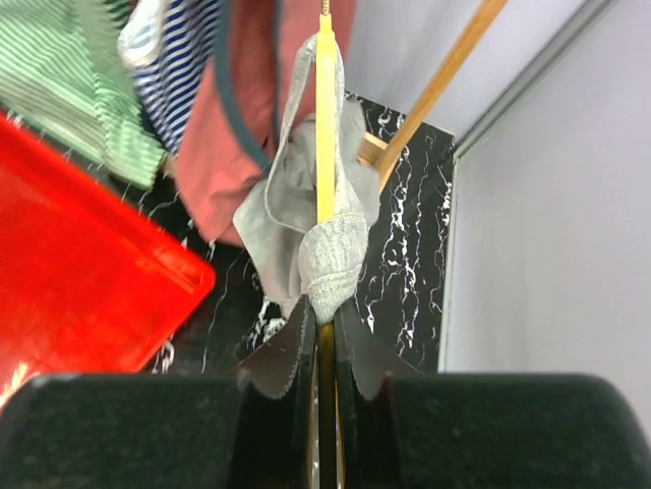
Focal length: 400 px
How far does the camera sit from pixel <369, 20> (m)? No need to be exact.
0.67
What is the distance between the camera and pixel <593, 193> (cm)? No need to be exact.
46
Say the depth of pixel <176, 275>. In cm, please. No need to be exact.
54
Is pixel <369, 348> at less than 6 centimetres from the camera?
No.
